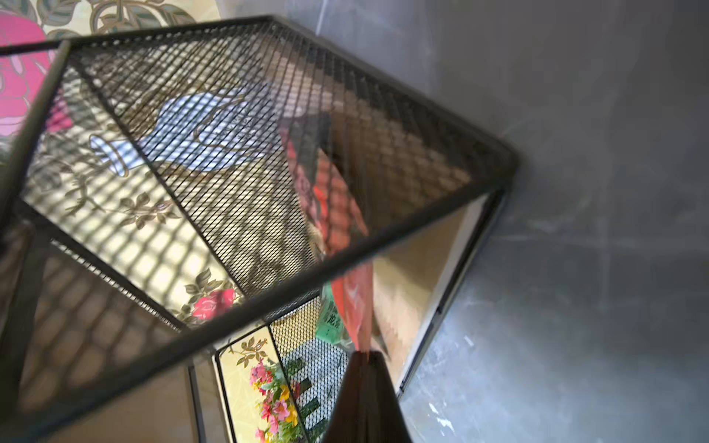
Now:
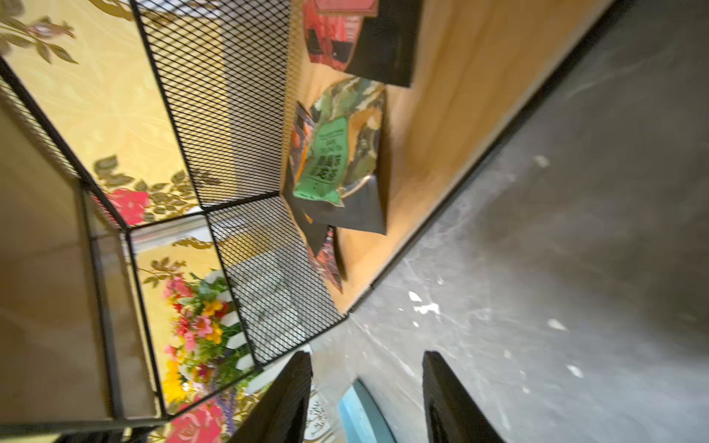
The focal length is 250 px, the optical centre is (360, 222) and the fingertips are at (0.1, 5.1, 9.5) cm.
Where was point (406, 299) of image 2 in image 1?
[429, 408]
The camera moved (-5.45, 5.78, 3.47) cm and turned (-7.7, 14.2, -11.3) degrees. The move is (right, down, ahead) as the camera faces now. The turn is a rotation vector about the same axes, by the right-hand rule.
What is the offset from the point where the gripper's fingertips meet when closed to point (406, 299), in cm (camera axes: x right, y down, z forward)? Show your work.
In image 1: (429, 408)
Lens distortion: small
Corrected for the turn = (429, 408) rotated by (7.7, -14.2, 11.3) degrees = (332, 361)
Shift in x = 332 − 406 = -74 px
Pixels from centre = 332 − 360 = -28 px
Depth = (focal length × move right − pixels from centre × move ahead) ÷ shift = (250 × (-5.45) − (-28) × 3.47) ÷ (-74) = (-1362.5 − (-97.16)) ÷ (-74) = -1265.34 ÷ (-74) = 17.1 cm
Right of the camera ≈ 3.2 cm
Down from the camera ≈ 4.9 cm
From the fingertips = (right, down, depth) − fingertips = (3.2, 4.9, 17.1) − (0.1, 5.1, 9.5) = (3.1, -0.2, 7.6) cm
Would the fingertips close on that exact spot? no
